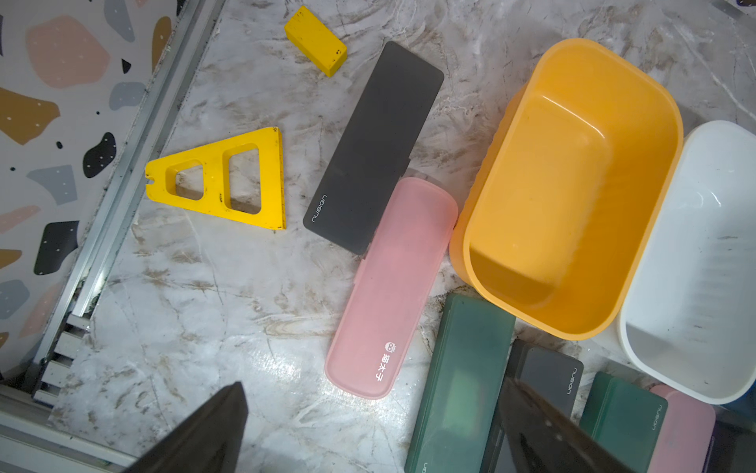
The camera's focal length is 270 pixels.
Laying a cloth over one half of the frame, left or right, which half leaves the yellow triangle covered?

Left.

Would pulling the yellow triangle to the left bring it closer to the centre of the photo?

No.

